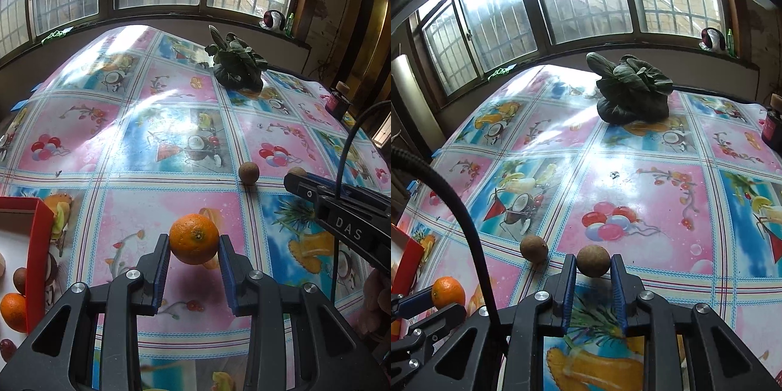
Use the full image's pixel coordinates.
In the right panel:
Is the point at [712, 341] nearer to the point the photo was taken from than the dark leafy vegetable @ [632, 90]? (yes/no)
yes
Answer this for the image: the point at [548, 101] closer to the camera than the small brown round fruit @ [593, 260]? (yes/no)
no
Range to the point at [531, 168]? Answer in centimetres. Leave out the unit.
23.4
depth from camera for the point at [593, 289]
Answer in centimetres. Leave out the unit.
12.0
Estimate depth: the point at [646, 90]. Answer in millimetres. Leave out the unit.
250
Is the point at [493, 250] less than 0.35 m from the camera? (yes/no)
yes
